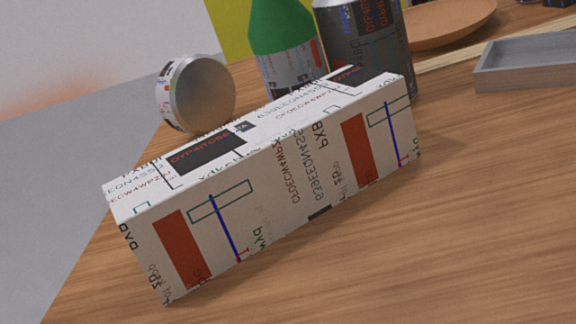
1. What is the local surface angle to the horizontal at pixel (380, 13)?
About 90 deg
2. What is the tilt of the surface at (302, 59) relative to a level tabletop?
About 90 deg
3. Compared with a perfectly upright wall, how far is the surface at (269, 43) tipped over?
About 0 deg
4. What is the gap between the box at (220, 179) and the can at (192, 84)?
About 15.2 cm
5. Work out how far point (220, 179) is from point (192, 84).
About 23.5 cm
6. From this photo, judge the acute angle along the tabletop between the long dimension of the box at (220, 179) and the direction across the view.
About 28 deg
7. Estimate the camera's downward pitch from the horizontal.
About 26 deg
